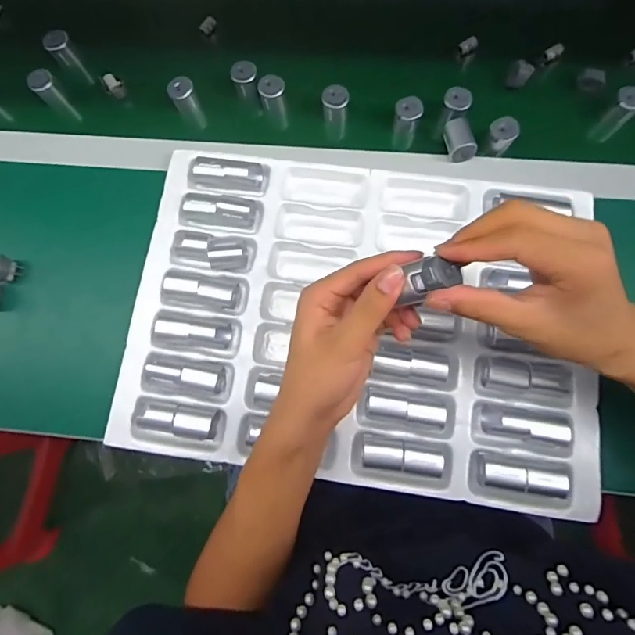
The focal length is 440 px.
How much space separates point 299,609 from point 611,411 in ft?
1.101

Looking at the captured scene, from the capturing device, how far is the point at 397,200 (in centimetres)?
47.8

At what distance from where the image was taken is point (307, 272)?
46.7cm

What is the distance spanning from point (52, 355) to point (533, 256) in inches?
21.92

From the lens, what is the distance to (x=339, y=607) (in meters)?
0.306

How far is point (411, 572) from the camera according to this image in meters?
0.432

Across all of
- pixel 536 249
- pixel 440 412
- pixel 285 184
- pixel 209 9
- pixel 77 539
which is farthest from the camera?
pixel 77 539

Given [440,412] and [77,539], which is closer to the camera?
[440,412]

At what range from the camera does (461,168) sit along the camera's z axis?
0.488 meters

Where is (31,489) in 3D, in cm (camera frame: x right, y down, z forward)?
(-62.1, 36.7, 99.1)

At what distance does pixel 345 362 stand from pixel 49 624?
1208mm

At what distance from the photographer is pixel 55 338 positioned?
0.560m

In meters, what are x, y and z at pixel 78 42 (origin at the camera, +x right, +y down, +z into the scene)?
(-0.333, -0.383, 0.564)

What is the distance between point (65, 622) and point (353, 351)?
1.231 meters

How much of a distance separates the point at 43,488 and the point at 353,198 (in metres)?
0.997

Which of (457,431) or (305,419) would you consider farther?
(457,431)

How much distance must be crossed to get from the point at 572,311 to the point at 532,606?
22.2 cm

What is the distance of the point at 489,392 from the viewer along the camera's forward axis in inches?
17.31

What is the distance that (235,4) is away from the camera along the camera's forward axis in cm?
61.6

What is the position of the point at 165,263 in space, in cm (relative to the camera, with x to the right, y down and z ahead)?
(-16.2, -6.0, 46.0)

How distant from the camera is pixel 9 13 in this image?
1.727 ft

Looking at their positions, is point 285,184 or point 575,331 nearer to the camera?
point 575,331

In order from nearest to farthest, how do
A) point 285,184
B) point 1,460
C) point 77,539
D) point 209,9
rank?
point 285,184 → point 209,9 → point 1,460 → point 77,539
